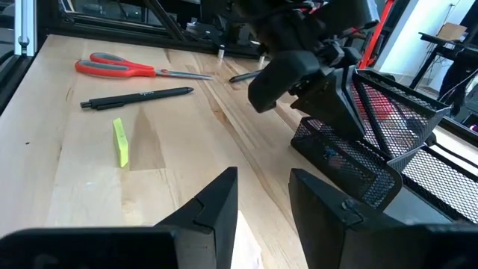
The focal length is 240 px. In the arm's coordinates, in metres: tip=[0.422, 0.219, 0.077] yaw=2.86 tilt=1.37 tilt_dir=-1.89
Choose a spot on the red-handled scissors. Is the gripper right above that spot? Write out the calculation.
Red-handled scissors: at (122, 67)
Where the gripper would land: below the picture
Error right in the picture ~ -0.177 m
Error up in the picture ~ 0.262 m
Picture right, in the arm's axes = (cos(yaw), sin(yaw)) = (cos(2.86), sin(2.86)) = (-0.961, 0.278)
Picture up, in the arm's axes = (-sin(yaw), cos(yaw)) = (-0.278, -0.961)
Move = error right * picture right + error up * picture up = -0.177 * (-0.961, 0.278) + 0.262 * (-0.278, -0.961) = (0.097, -0.301) m
Goal = tip + move = (0.422, 0.219) + (0.097, -0.301) = (0.519, -0.082) m
Distance to move = sqrt(0.097**2 + (-0.301)**2) = 0.316 m
Lined up (within 0.02 m)? 0.316 >= 0.02, so no
